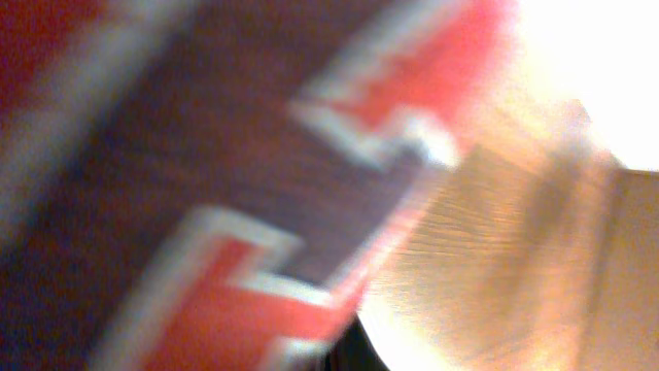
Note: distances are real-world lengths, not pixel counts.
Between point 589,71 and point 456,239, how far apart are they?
32.8 cm

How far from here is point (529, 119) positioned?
385mm

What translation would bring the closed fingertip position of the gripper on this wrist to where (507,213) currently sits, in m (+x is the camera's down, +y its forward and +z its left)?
(-0.002, 0.288, -0.204)

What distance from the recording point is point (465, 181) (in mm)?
303

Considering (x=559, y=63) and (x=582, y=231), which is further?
(x=582, y=231)

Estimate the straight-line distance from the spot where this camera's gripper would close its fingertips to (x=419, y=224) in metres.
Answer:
0.182

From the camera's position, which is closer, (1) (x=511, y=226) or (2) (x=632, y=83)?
(1) (x=511, y=226)

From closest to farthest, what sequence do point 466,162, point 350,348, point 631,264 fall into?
point 350,348, point 466,162, point 631,264

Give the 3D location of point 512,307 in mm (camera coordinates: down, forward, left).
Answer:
(165, 451, -247)

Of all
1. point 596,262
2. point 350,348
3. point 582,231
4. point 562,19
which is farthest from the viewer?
point 596,262

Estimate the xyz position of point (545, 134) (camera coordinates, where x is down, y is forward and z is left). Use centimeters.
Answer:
(-6.7, 43.0, -27.8)

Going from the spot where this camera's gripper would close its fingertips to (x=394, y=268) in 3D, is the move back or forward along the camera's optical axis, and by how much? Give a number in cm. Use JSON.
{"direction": "forward", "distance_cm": 15.4}

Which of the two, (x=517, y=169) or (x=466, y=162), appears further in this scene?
(x=517, y=169)

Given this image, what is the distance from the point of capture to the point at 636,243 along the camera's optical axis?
0.924 m

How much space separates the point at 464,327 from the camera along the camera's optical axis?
35.5cm

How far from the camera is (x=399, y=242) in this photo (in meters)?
0.248

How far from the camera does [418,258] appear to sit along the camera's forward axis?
269 mm

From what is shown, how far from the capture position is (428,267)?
0.283 meters

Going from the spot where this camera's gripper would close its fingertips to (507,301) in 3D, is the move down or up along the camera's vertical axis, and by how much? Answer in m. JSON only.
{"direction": "down", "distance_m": 0.115}

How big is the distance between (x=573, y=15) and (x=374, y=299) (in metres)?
0.340

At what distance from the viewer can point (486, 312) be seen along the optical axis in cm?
38.9

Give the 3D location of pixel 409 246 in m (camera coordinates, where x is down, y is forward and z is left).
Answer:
(0.046, 0.257, -0.060)

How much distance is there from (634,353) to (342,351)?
1.232 meters

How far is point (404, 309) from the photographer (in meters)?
0.267

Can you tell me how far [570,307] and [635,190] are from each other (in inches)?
19.21

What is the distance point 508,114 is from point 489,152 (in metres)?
0.050

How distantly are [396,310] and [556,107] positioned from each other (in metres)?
0.371
